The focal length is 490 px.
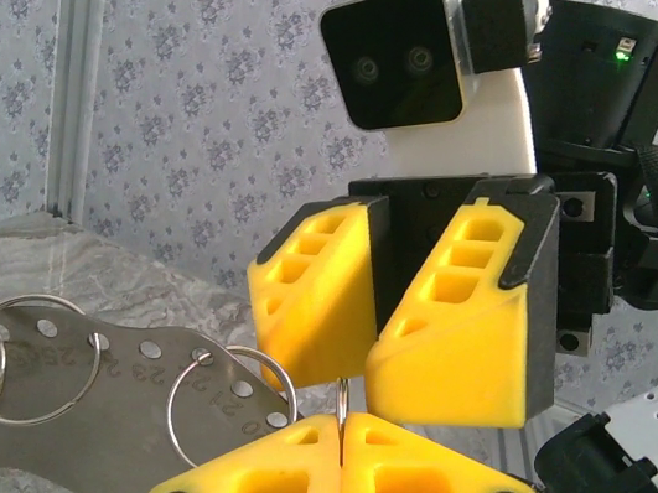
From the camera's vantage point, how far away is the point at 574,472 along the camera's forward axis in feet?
1.193

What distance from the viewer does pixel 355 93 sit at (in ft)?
0.531

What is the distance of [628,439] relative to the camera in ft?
1.163

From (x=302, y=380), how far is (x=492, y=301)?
53 mm

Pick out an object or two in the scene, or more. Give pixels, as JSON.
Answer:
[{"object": "keyring", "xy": [66, 384]}]

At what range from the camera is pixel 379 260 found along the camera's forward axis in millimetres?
161

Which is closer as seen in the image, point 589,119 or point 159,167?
point 589,119

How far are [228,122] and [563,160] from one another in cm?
58.4

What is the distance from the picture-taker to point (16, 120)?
0.689 meters

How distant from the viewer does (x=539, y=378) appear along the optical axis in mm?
117

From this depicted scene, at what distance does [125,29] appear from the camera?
28.06 inches

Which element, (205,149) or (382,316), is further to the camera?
(205,149)

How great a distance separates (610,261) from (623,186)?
0.315 feet

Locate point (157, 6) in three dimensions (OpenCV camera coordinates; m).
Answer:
(-0.241, -0.338, 0.692)

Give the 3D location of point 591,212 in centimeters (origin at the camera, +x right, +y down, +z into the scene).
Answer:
(8.1, -1.0, 14.8)

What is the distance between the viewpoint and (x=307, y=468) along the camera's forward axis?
0.069 meters

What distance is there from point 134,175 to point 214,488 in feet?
2.589

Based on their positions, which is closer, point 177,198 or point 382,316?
point 382,316
